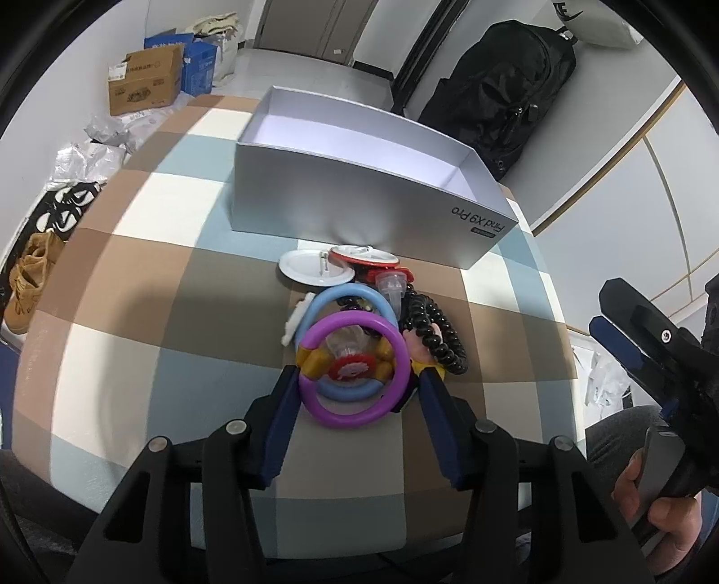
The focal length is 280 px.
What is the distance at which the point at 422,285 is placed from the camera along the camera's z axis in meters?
0.187

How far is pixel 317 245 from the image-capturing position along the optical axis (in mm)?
172

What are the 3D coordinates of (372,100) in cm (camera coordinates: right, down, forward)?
(8.2, -127.0, 136.0)

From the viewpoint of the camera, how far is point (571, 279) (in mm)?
540

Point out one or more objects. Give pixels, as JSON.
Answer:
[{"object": "blue ring", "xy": [348, 306]}, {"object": "purple ring", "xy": [355, 366]}]

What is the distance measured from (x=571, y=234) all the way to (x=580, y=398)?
37.0 centimetres

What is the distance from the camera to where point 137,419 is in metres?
0.088

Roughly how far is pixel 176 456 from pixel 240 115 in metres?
0.292

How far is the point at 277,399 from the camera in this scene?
0.296ft

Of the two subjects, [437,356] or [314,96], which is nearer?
[437,356]

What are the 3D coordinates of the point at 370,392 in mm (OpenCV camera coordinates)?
(5, 42, 130)

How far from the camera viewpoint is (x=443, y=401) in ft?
0.292

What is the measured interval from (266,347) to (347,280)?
54mm

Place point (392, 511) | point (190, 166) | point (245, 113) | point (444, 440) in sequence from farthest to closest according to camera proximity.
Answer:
point (245, 113)
point (190, 166)
point (392, 511)
point (444, 440)

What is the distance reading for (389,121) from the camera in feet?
0.605

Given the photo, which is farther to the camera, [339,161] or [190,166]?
[190,166]

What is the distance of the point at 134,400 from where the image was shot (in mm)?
92

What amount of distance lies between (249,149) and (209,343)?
0.310 feet
